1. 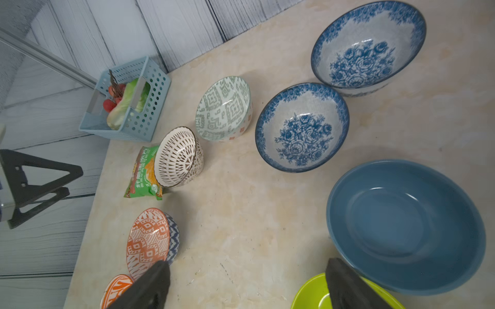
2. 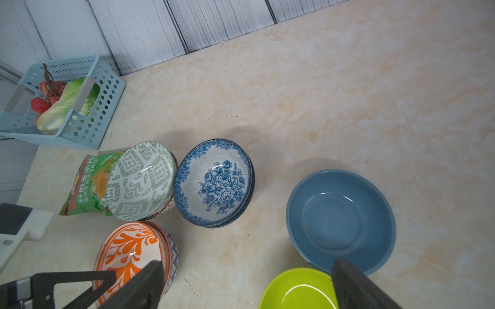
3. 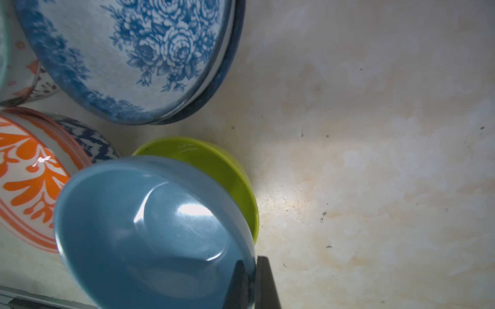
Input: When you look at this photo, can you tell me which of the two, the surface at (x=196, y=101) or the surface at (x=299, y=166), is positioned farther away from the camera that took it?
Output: surface at (x=299, y=166)
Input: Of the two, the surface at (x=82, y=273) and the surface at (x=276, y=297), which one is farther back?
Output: surface at (x=82, y=273)
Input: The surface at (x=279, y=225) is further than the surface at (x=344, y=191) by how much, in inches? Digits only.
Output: 1.0
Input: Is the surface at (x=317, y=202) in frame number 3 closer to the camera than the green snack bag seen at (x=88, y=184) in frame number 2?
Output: Yes.
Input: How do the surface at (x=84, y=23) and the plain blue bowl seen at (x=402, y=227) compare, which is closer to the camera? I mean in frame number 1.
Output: plain blue bowl seen at (x=402, y=227)
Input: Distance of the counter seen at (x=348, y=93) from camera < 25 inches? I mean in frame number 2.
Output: Yes.
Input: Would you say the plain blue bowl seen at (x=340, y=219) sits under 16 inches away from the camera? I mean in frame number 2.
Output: Yes.
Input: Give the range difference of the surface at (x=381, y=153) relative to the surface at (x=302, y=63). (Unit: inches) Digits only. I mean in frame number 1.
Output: -3.7
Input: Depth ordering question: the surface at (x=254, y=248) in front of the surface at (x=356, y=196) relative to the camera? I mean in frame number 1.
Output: No.
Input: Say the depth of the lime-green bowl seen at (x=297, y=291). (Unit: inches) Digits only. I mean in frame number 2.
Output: 8.5
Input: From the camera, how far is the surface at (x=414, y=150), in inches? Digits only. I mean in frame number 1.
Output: 8.1
